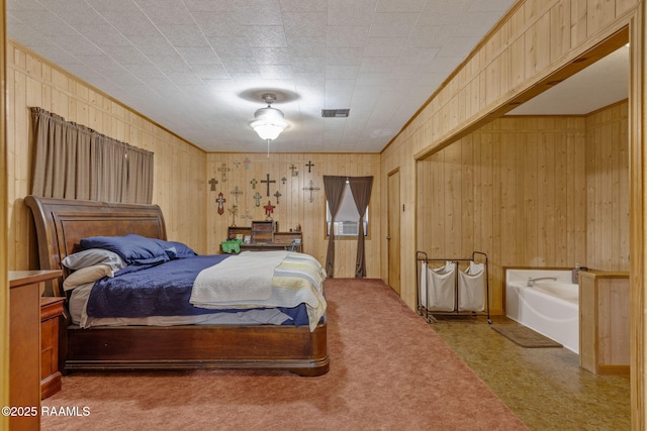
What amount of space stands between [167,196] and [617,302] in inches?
218

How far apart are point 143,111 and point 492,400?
4.82 metres

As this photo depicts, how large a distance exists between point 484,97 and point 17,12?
333 centimetres

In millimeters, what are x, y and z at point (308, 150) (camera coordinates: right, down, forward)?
(-296, -1306, 6914)

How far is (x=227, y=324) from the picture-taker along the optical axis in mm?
2855

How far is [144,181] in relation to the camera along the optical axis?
452cm

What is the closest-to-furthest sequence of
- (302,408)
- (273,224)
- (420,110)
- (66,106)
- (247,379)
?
(302,408)
(247,379)
(66,106)
(420,110)
(273,224)

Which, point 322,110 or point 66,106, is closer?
point 66,106

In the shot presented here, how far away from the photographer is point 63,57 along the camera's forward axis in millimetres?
2908

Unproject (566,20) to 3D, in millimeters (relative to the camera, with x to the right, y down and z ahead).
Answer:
(1256, -1008, 1770)

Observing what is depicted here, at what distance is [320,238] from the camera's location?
281 inches

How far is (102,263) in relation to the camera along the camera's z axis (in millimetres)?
2902

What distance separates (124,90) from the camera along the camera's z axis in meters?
3.65

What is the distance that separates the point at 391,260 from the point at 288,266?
11.2 ft

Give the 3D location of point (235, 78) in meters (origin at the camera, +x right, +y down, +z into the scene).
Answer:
(-0.87, -1.35, 3.37)

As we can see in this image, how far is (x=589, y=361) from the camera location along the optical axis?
9.62ft

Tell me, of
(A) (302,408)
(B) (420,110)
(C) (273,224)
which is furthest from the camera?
(C) (273,224)

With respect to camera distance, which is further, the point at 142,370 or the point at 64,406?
the point at 142,370

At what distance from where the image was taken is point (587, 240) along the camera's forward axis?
4.61m

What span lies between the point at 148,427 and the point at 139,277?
4.04 feet

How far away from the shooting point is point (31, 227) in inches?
112

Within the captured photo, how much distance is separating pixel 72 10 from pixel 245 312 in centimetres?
245
